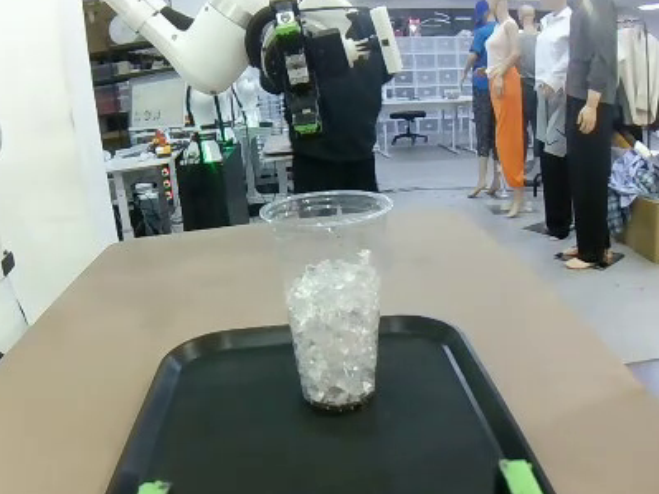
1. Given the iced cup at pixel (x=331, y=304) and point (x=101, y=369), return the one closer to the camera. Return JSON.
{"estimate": "iced cup at pixel (x=331, y=304)"}
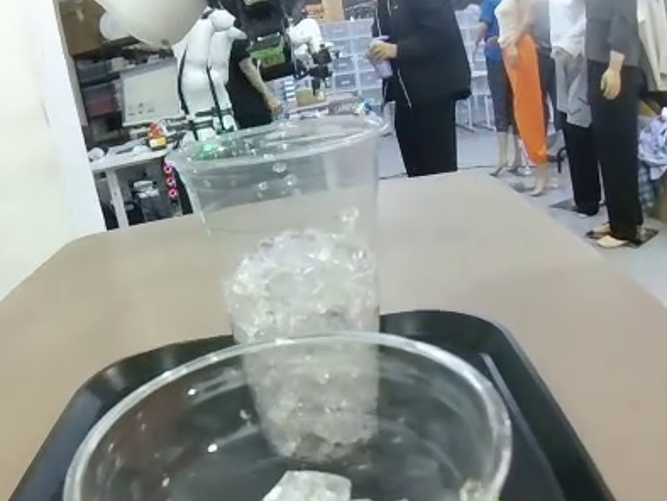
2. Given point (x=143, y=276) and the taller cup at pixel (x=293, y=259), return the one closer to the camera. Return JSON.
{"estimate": "taller cup at pixel (x=293, y=259)"}
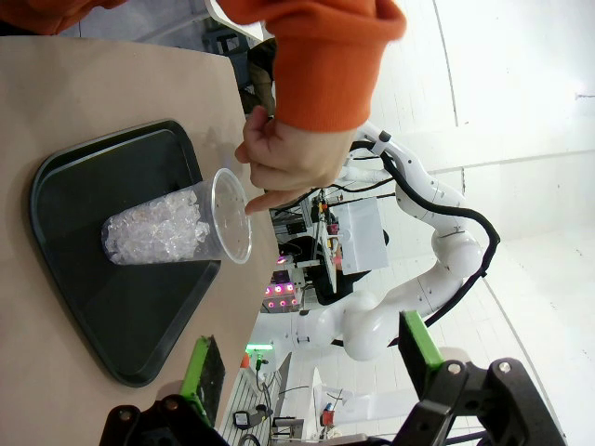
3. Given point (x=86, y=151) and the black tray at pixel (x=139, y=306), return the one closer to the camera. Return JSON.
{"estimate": "point (x=86, y=151)"}
